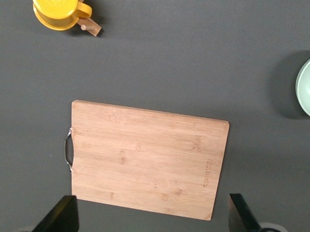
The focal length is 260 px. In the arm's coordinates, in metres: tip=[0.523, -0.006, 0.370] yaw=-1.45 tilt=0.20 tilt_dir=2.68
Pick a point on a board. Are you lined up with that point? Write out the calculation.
Board: pixel (148, 157)
Where the gripper would land: (185, 98)
Gap right in the picture ≈ -0.078 m
Gap up in the picture ≈ -0.130 m
Picture right, in the arm's axes = (cos(yaw), sin(yaw)) = (cos(-1.45), sin(-1.45)) = (0.121, -0.993)
Picture up, in the arm's axes = (-sin(yaw), cos(yaw)) = (0.993, 0.121)
Move = gap right * picture right + gap up * picture up = -0.078 * (0.121, -0.993) + (-0.130) * (0.993, 0.121) = (-0.139, 0.062) m
Goal = tip + move = (0.523, -0.006) + (-0.139, 0.062) = (0.384, 0.056) m
Distance to move = sqrt((-0.139)^2 + 0.062^2) = 0.152 m
Lined up (within 0.02 m)? 0.152 >= 0.02, so no
